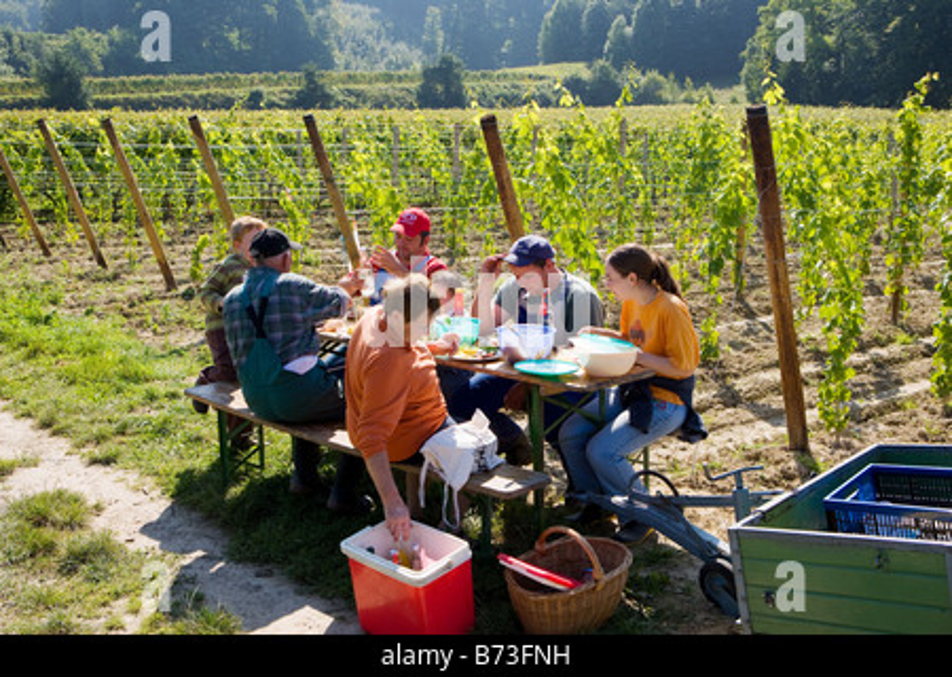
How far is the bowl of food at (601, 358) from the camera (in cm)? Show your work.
Opposite edges: (570, 339), (638, 353)
True span ≈ 29.2 cm
Span in the image = √((638 − 570)² + (353 − 339)²) = 69 px
Focal length ≈ 840 px
Depth = focal length × true span / span in the image = 840 × 29.2 / 69 = 355.5 cm
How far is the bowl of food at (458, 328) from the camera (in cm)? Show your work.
Opposite edges: (431, 328), (479, 331)
True span ≈ 23.8 cm
Span in the image = √((479 − 431)² + (331 − 328)²) = 48 px
Depth = focal length × true span / span in the image = 840 × 23.8 / 48 = 416.5 cm
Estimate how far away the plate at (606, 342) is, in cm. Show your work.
Opposite edges: (572, 338), (631, 349)
True span ≈ 27.2 cm
Span in the image = √((631 − 572)² + (349 − 338)²) = 60 px
Depth = focal length × true span / span in the image = 840 × 27.2 / 60 = 380.8 cm
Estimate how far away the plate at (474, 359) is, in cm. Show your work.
Opposite edges: (439, 358), (501, 359)
True span ≈ 28.7 cm
Span in the image = √((501 − 439)² + (359 − 358)²) = 62 px
Depth = focal length × true span / span in the image = 840 × 28.7 / 62 = 388.8 cm
